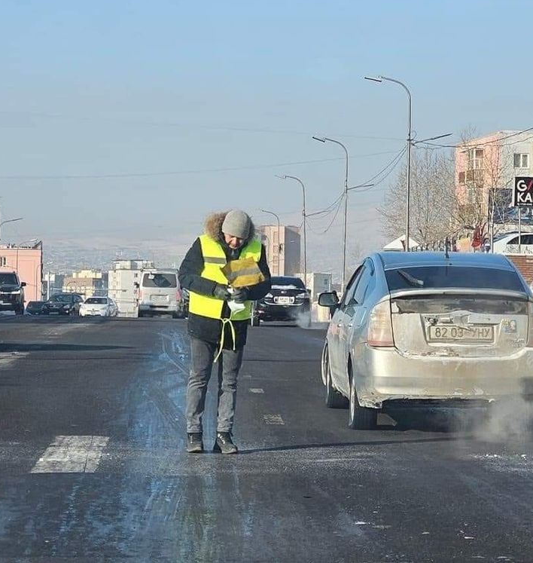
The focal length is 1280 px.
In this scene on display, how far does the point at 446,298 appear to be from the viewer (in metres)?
10.6

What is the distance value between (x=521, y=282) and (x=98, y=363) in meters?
8.70

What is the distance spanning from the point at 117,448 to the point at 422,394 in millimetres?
2550

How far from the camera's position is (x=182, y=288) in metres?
10.0

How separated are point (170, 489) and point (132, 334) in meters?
20.9

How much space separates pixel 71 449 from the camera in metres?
9.68

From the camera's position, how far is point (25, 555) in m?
6.07

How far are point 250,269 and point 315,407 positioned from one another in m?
3.85

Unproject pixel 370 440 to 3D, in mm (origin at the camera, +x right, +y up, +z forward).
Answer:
(855, -1302, 10528)

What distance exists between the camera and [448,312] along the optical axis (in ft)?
34.6

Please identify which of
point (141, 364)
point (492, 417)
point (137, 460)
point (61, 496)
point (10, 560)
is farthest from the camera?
point (141, 364)

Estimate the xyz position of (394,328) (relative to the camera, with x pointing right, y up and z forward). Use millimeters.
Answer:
(1058, -391, 10586)

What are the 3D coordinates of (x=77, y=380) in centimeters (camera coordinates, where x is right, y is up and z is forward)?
(-229, -119, 1549)

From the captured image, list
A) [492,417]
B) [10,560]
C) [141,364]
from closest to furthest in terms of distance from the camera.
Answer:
[10,560] → [492,417] → [141,364]

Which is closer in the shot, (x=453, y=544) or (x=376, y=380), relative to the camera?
(x=453, y=544)

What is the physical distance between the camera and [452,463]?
30.3 feet

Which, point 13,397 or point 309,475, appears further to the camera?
point 13,397

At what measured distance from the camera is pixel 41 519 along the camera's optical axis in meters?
6.93

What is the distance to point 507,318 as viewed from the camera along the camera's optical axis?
34.6 feet

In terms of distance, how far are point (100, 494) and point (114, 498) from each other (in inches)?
5.9

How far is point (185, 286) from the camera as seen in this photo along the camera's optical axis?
959cm

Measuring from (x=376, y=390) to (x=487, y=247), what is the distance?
53.4m

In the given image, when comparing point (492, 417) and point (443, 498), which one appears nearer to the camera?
point (443, 498)
